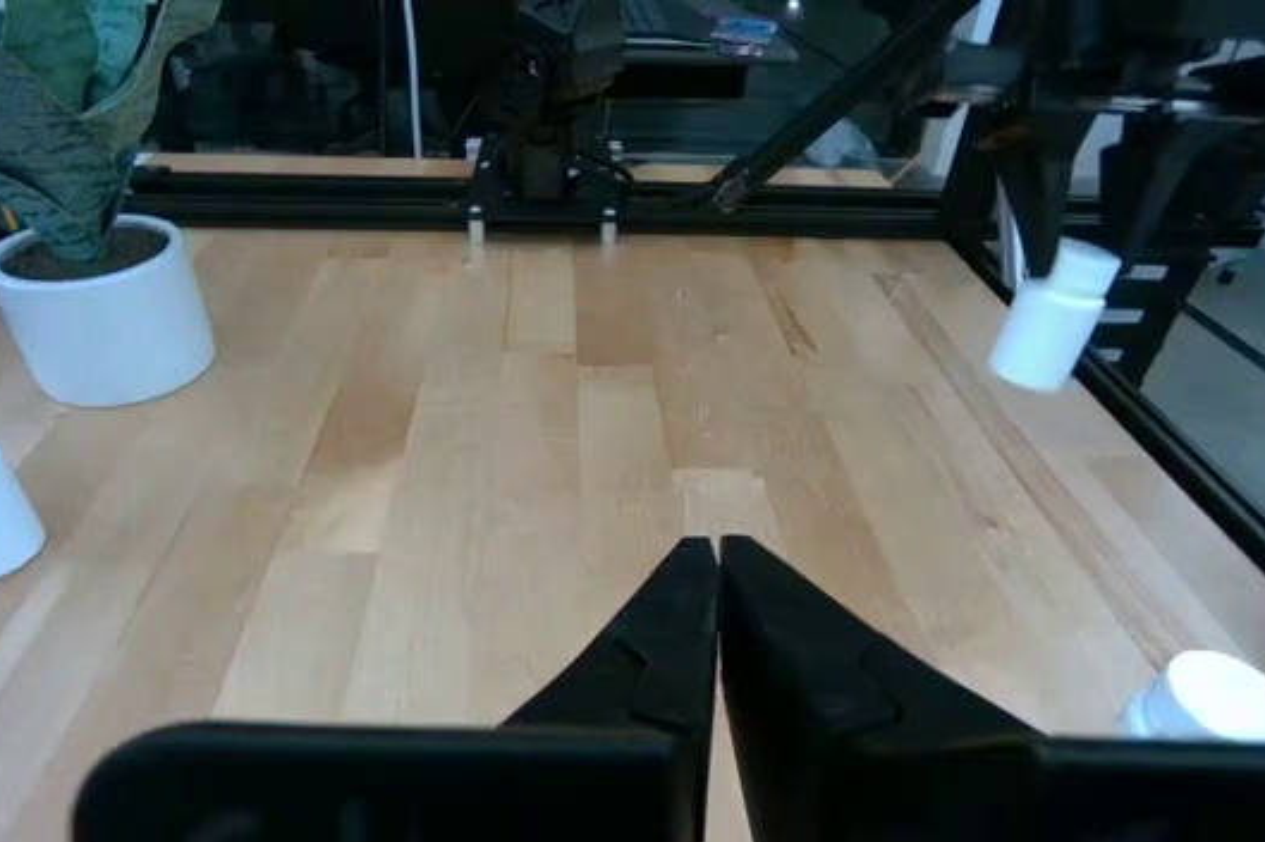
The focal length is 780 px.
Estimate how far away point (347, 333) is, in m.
0.50
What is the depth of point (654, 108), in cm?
96.3
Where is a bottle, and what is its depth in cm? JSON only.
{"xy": [1046, 312], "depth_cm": 38.1}
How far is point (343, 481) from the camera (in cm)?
38.6
